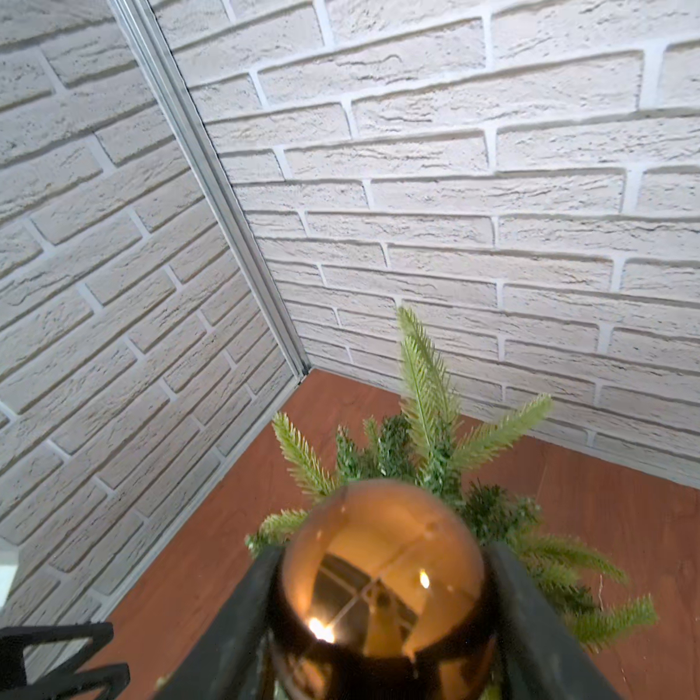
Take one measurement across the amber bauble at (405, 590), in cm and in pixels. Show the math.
Physical size: about 4.3 cm
Edge pixels: (276, 590), (492, 590)
Apparent size = 492 - 276 = 216 px
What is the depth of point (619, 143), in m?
0.36
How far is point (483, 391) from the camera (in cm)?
67.8
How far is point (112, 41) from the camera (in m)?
0.55
